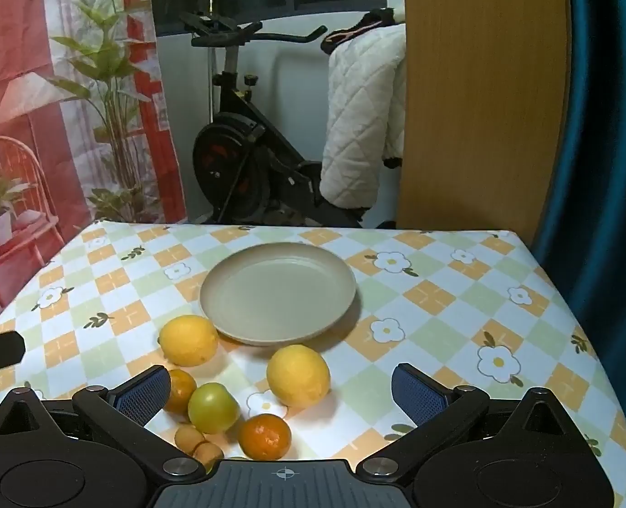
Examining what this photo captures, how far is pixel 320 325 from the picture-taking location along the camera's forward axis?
38.0cm

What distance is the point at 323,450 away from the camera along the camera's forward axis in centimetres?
26.2

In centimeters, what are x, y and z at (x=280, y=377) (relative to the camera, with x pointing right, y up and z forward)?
(-2.8, -10.6, 28.0)

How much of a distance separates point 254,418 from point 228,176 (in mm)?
1285

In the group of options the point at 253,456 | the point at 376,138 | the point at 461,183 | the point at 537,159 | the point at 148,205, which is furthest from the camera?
the point at 148,205

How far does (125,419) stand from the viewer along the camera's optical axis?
0.063 metres

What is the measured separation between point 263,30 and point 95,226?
1.166 meters

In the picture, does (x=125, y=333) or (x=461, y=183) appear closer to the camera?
(x=125, y=333)

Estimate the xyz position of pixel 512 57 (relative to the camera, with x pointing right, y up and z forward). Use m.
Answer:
(0.353, 0.350, 0.444)

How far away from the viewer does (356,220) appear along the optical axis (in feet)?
4.096

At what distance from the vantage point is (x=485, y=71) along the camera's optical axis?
1.600 ft

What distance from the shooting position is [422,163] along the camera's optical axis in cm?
65.6

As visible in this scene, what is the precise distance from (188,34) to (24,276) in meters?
1.293

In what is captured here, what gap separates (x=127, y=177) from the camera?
1037 millimetres

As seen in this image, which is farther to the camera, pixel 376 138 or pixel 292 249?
pixel 376 138

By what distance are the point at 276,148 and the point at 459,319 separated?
3.369 feet

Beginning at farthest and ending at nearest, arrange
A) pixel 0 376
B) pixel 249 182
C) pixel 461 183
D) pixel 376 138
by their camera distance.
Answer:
pixel 249 182
pixel 376 138
pixel 461 183
pixel 0 376

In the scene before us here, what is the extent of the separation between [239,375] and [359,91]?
709 millimetres

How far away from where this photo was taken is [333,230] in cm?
58.8

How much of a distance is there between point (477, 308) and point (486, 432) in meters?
0.376

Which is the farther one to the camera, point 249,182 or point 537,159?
point 249,182

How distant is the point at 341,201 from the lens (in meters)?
0.930

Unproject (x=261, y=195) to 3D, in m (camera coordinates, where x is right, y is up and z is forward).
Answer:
(-0.210, 0.243, 1.387)
